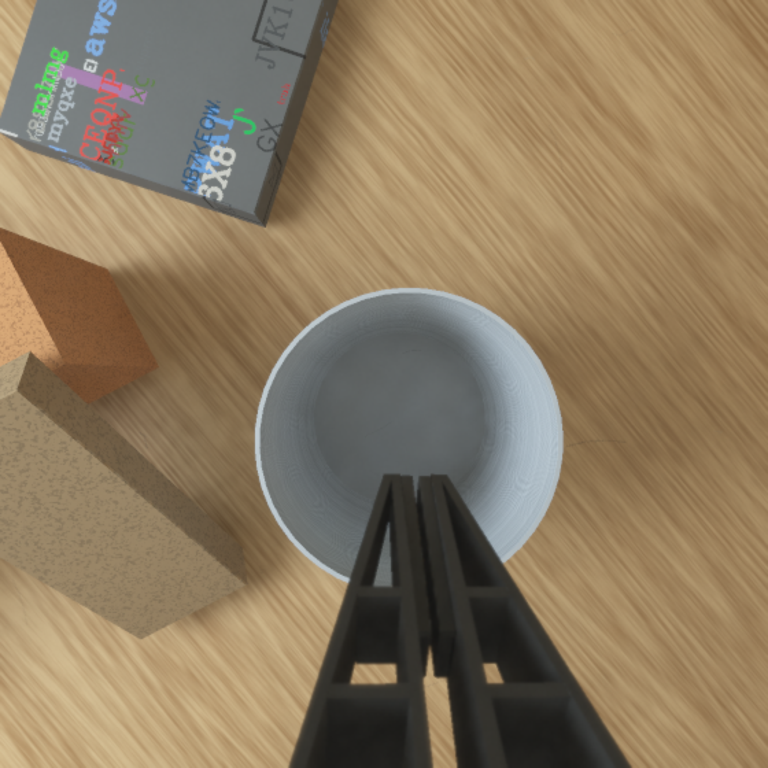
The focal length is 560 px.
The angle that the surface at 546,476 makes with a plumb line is 1 deg.
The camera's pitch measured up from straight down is 1 deg.
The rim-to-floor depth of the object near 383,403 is 8.6 centimetres.
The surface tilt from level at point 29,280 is 89 deg.
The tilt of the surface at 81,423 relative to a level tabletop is 90 deg.
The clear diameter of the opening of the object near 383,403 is 8.6 centimetres.
